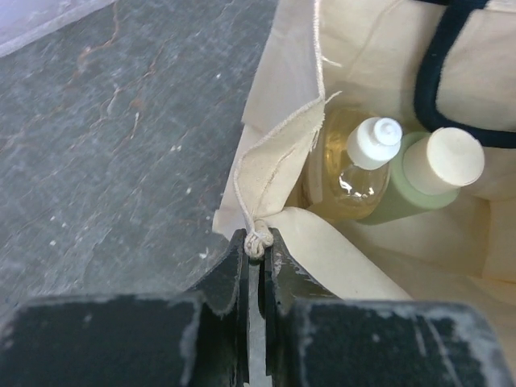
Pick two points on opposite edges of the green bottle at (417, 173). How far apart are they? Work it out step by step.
Actual size: about 6.2 cm
Edge pixels: (407, 135), (427, 210)
Size in pixels = sqrt((427 - 407)^2 + (210 - 135)^2) = 78 px
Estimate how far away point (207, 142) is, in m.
0.374
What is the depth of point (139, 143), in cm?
36.4
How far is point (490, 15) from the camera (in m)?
0.188
